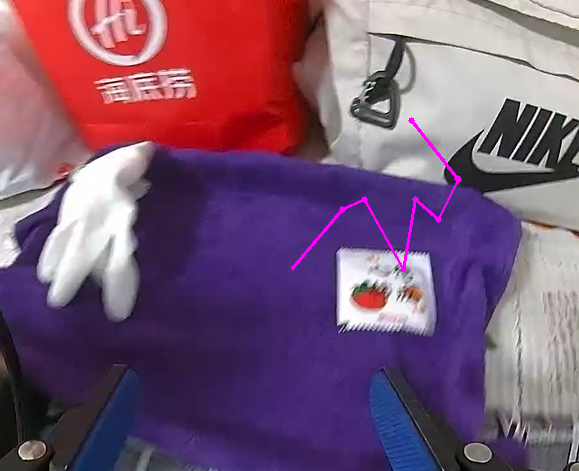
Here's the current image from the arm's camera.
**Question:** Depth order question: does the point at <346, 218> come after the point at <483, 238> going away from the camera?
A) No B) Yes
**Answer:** B

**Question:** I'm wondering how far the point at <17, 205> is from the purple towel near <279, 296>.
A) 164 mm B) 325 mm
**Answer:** B

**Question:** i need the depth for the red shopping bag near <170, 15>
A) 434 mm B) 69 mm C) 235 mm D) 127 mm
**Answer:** C

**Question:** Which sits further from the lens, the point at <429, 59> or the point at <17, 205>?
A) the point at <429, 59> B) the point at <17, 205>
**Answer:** B

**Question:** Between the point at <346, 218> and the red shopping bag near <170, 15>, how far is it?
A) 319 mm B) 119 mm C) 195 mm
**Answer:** C

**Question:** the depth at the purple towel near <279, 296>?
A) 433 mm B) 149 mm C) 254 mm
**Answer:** C

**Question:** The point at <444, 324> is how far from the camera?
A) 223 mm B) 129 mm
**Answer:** A

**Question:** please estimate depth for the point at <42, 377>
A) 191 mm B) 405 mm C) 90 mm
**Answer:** A

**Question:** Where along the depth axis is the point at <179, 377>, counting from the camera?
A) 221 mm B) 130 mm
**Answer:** A

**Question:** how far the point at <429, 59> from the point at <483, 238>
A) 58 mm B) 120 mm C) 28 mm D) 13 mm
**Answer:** B

